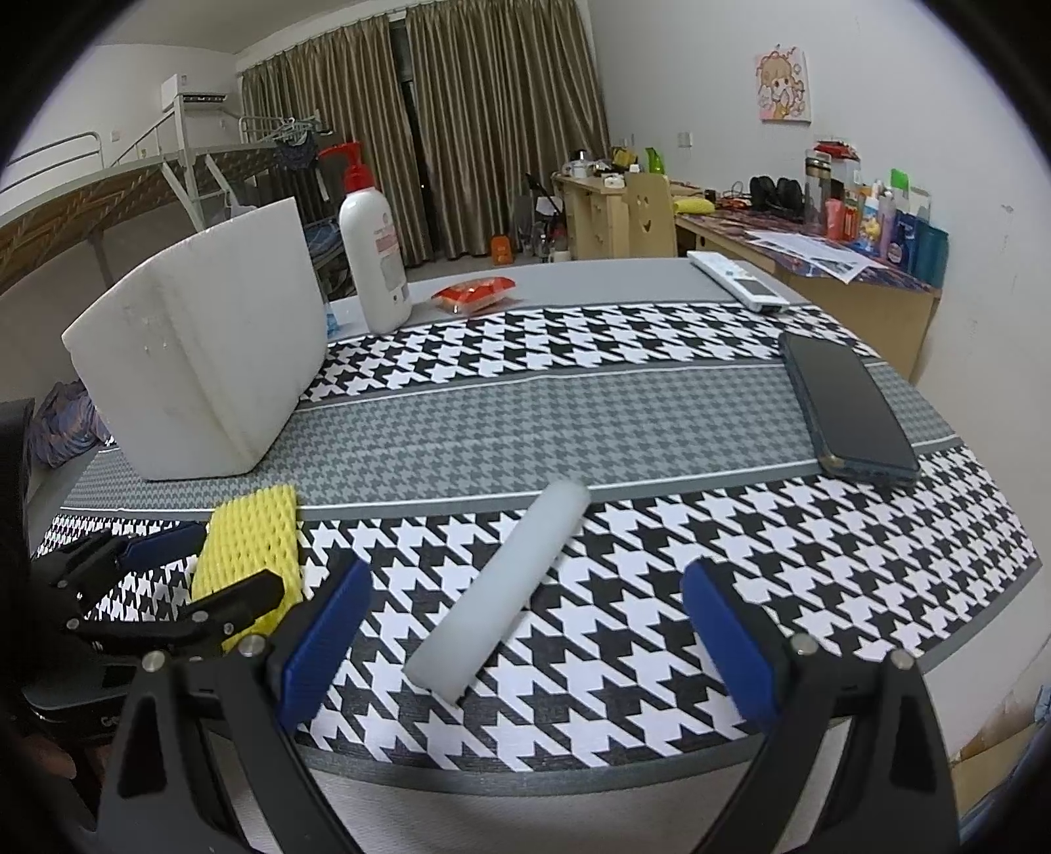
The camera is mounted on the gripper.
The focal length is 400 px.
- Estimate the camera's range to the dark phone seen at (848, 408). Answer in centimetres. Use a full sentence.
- The camera is separated from the dark phone seen at (848, 408) by 19.2 cm.
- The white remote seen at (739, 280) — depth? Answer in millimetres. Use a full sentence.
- Relative to the camera, the white remote seen at (739, 280) sits at a depth of 356 mm.
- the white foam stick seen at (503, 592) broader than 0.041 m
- No.
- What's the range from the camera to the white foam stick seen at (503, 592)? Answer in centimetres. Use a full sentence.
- The depth of the white foam stick seen at (503, 592) is 14.2 cm.
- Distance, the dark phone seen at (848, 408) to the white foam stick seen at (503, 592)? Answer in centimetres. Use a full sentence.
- Measured in 3D, the distance from the dark phone seen at (848, 408) to the white foam stick seen at (503, 592) is 23.0 cm.
